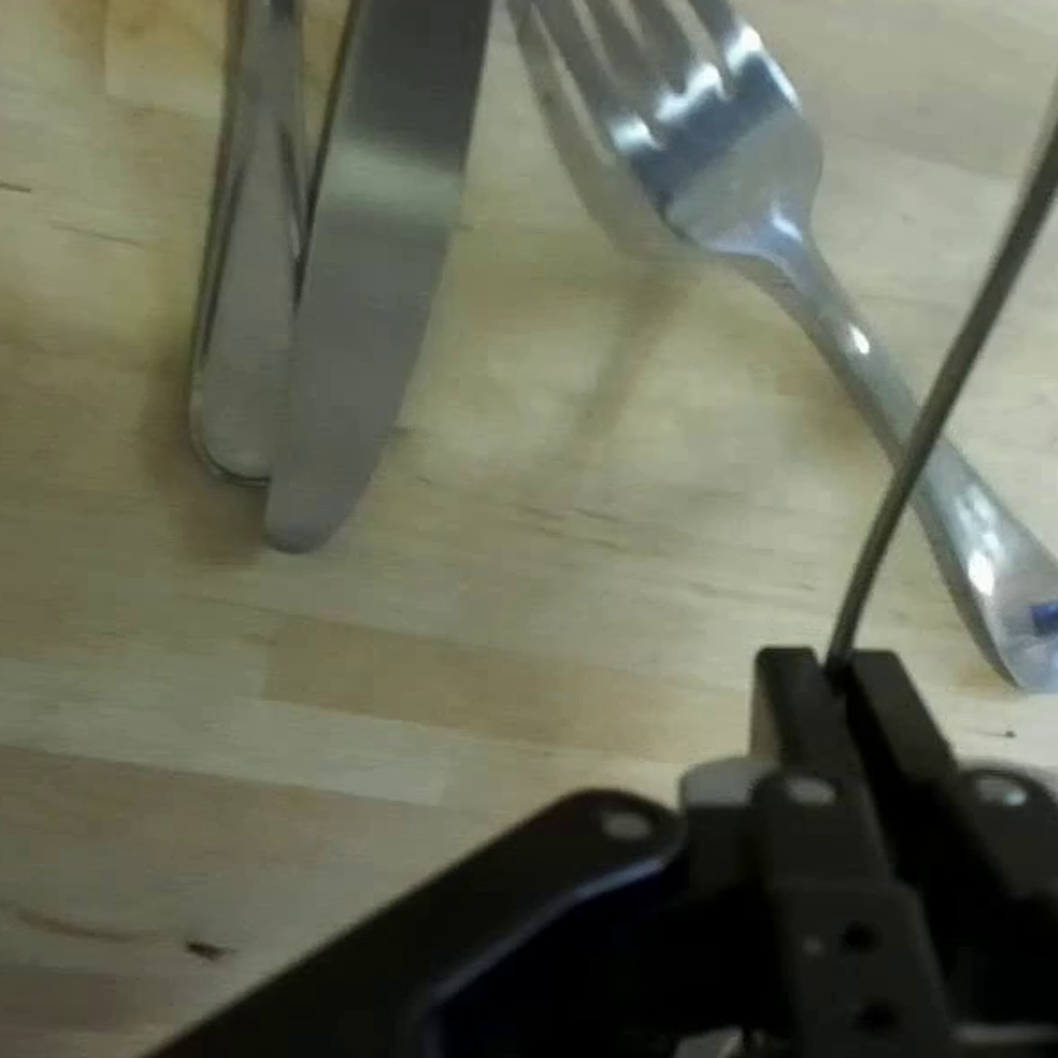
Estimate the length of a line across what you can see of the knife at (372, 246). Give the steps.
Actual size ~ 2.2 cm
Edge pixels: (308, 236), (443, 258)
Apparent size = sqrt((443 - 308)**2 + (258 - 236)**2) = 137 px
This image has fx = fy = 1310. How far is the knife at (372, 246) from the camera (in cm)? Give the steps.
Depth = focal length * actual size / apparent size = 1310 * 2.2 / 137 = 21.0 cm
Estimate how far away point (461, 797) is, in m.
0.30
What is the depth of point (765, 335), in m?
0.24
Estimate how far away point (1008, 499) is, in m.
0.26
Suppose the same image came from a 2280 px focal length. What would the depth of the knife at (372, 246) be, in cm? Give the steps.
Depth = focal length * actual size / apparent size = 2280 * 2.2 / 137 = 36.6 cm
